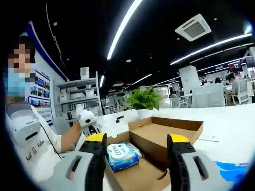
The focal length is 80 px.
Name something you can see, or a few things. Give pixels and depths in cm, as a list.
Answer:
- shoe box (159, 139): 25.4 cm

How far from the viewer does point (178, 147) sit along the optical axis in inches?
2.53

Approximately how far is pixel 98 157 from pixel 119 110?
548.2cm

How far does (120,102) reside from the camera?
564.3 cm

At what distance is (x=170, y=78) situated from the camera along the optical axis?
16.956 ft

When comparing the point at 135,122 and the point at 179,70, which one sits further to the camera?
the point at 179,70

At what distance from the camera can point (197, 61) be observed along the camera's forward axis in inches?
150.59

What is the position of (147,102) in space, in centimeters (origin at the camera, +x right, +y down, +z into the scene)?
(12.2, 4.8, 78.3)

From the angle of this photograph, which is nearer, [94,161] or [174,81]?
[94,161]

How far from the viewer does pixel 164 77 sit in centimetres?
528.8

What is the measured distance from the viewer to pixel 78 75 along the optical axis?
340.9cm

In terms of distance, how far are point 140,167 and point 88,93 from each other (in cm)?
266.6

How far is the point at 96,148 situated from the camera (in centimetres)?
6.6

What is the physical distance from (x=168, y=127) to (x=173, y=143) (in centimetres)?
31.5

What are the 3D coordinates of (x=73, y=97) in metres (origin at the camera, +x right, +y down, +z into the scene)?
(-2.850, -0.005, 3.197)

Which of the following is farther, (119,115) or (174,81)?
(174,81)

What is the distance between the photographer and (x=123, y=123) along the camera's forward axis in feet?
2.800

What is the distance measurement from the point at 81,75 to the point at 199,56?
5.774 m
